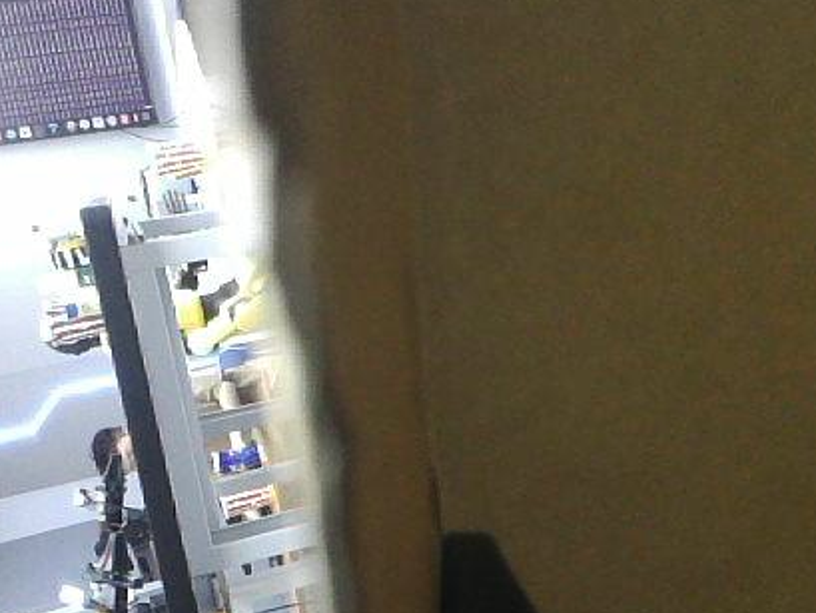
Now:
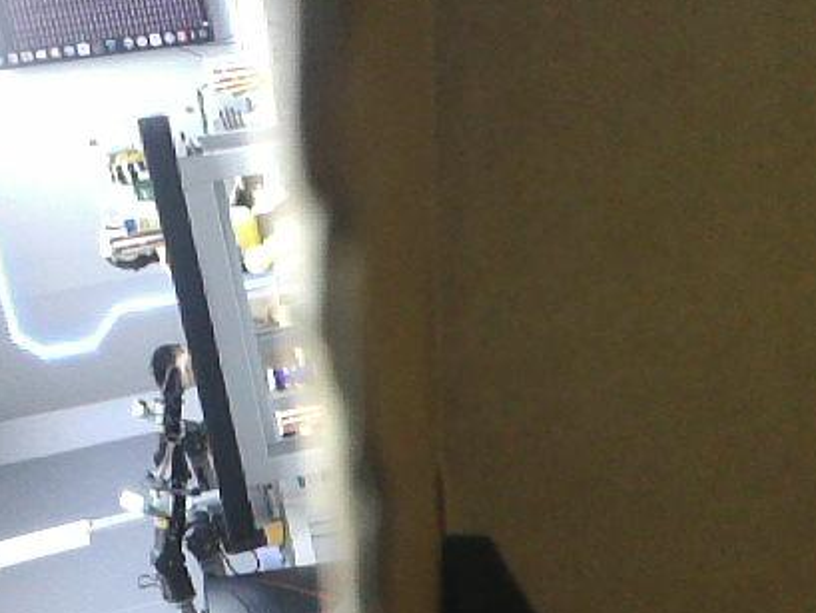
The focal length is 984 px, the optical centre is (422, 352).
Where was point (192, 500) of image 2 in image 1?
[134, 591]
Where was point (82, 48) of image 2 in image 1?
[24, 132]
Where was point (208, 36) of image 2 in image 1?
[151, 119]
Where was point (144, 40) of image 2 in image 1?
[87, 124]
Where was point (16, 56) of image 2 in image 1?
out of view
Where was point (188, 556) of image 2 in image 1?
out of view
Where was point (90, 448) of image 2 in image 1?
[30, 537]
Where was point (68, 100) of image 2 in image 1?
[9, 186]
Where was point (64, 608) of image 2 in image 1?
out of view
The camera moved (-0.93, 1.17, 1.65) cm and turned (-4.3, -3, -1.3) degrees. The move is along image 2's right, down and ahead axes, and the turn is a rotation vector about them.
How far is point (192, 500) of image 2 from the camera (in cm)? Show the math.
In image 1: (134, 591)
Lens distortion: small
Without the rotation = (134, 591) rotated by (4.3, 3, 1.3) degrees = (189, 506)
Parallax in y = 506 - 500 = 6 px, too small to triangulate
Depth ≈ 182.4 cm
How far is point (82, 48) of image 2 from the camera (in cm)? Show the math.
In image 1: (24, 132)
Lens distortion: small
Without the rotation = (24, 132) rotated by (4.3, 3, 1.3) degrees = (81, 50)
Parallax in y = 50 - 48 = 2 px, too small to triangulate
Depth ≈ 409.4 cm
